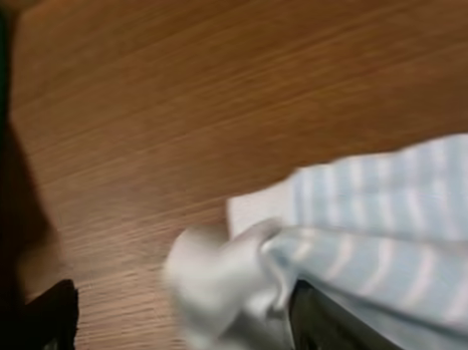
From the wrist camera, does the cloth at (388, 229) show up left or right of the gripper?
Relative to the gripper, the cloth at (388, 229) is on the right.
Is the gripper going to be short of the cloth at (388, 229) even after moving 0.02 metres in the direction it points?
Yep
